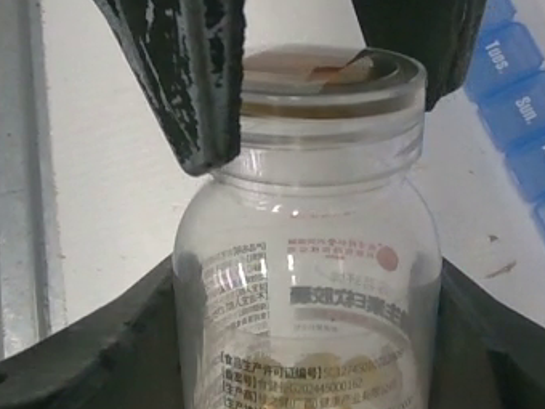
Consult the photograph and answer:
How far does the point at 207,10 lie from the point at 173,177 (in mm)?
278

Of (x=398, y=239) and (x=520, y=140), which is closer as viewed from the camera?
(x=398, y=239)

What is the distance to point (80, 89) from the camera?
372 millimetres

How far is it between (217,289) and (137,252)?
24.9cm

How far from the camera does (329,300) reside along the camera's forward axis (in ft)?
0.33

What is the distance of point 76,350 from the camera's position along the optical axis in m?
0.09

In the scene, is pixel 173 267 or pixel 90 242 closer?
pixel 173 267

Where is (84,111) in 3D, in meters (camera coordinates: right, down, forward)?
(-0.109, -0.054, 0.369)

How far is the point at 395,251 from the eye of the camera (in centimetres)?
10.2

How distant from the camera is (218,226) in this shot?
0.10 metres

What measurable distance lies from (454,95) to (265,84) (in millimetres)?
247

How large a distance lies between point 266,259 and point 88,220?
0.28 m

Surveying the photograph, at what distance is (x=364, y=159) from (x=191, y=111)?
0.089 ft

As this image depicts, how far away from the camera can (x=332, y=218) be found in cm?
9.9

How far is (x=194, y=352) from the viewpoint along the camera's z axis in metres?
0.12

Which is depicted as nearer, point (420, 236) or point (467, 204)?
point (420, 236)

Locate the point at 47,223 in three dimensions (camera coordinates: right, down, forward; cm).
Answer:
(-12.8, 1.1, 36.4)

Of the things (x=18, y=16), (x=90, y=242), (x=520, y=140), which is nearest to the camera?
(x=520, y=140)

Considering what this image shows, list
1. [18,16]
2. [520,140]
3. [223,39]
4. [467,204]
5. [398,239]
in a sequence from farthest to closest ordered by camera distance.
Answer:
[18,16]
[467,204]
[520,140]
[398,239]
[223,39]

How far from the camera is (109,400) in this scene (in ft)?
0.27

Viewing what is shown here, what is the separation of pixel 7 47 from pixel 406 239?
1.178ft

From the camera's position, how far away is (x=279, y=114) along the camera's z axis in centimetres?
9.1

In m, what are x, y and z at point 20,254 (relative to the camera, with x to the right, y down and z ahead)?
(-0.143, 0.028, 0.366)
